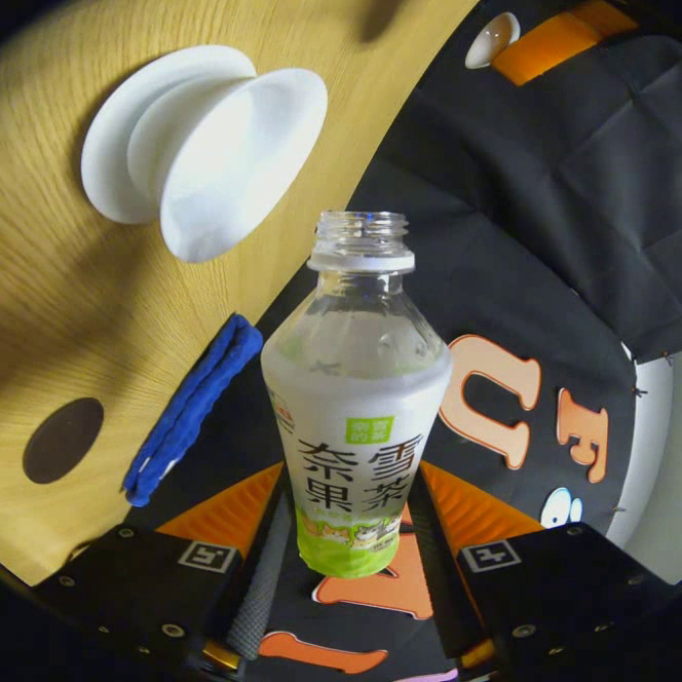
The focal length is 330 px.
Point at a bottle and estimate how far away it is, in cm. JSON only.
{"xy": [356, 354], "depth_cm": 7.9}
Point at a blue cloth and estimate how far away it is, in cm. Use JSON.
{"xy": [237, 341], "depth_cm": 43.1}
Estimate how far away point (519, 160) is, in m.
0.704
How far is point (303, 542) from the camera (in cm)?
12.6
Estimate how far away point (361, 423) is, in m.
0.077
